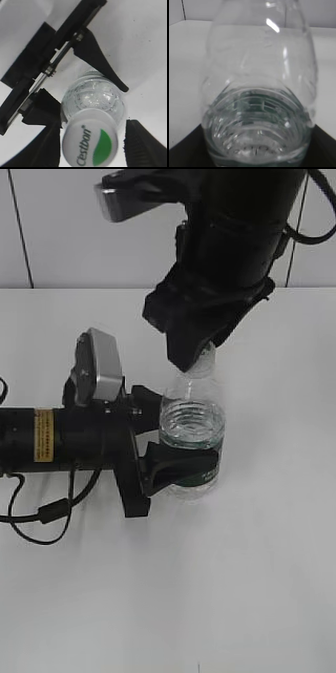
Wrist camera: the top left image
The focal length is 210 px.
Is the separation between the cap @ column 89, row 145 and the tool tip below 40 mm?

yep

